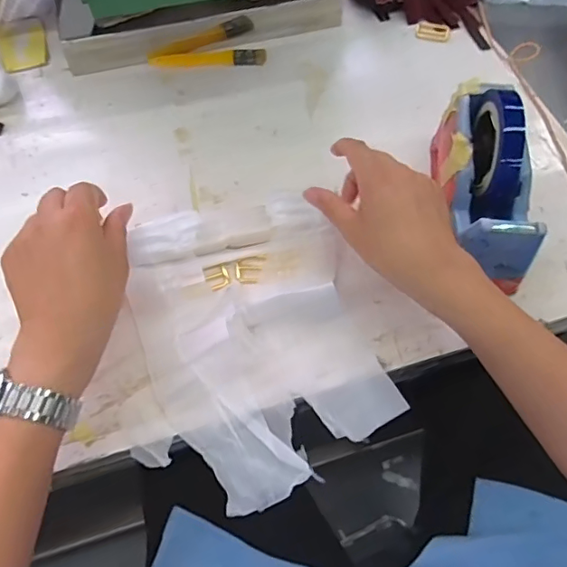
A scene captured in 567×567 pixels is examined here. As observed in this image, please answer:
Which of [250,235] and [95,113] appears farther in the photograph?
[95,113]

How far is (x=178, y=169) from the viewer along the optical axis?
1.870 feet

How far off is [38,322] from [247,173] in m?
0.282

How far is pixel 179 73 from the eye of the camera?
0.640m

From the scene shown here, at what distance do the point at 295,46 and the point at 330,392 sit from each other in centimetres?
46.7

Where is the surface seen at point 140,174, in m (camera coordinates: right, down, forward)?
(-0.160, -0.123, 0.564)

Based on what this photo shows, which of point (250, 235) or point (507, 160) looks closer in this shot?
point (507, 160)

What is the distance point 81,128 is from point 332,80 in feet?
1.027

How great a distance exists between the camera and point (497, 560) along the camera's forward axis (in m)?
0.458

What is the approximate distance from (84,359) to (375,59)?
51.9cm

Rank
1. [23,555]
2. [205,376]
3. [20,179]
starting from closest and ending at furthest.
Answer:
[23,555] < [205,376] < [20,179]

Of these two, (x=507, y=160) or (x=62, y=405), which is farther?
(x=507, y=160)

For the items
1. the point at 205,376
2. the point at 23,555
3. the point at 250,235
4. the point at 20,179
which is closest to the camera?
the point at 23,555

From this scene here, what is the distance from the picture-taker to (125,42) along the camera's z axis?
2.041 feet

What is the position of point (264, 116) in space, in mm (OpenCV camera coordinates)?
(-23, -207, 609)

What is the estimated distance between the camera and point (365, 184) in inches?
16.12

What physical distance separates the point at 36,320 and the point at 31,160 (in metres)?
0.278

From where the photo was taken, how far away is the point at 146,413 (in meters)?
0.439

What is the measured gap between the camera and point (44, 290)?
0.377 meters

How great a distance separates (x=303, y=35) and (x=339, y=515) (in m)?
0.945

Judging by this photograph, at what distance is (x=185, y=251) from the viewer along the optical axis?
0.485 meters

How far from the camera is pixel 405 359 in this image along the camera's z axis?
1.530 feet

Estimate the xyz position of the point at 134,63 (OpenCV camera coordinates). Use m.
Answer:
(-0.193, -0.285, 0.637)
